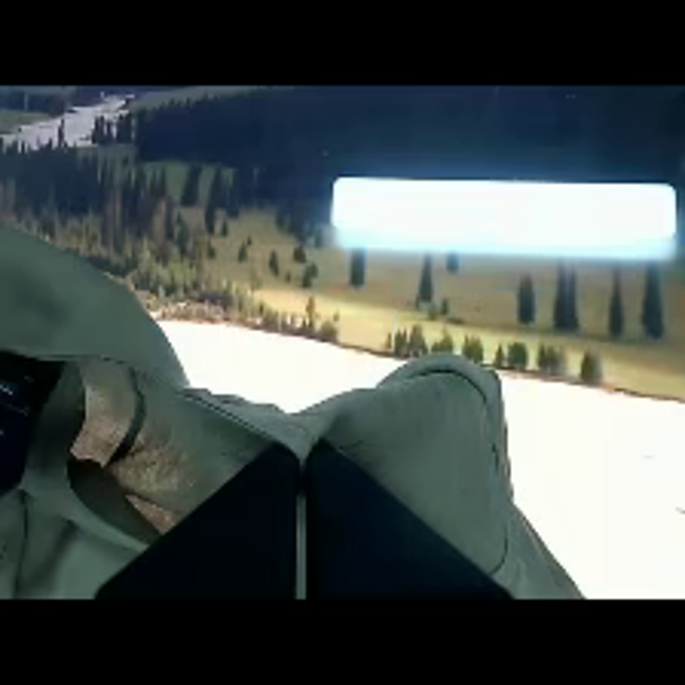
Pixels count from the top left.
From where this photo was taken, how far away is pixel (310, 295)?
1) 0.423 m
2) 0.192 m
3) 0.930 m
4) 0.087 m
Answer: 1) 0.423 m
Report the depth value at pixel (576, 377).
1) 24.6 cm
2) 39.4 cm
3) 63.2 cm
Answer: 2) 39.4 cm
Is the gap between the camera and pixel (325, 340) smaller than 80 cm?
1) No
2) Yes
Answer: 2) Yes
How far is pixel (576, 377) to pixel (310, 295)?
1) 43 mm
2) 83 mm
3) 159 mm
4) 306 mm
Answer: 3) 159 mm
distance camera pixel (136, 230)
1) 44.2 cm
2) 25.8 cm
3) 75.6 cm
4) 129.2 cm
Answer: 1) 44.2 cm
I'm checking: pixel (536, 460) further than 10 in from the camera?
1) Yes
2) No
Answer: 1) Yes
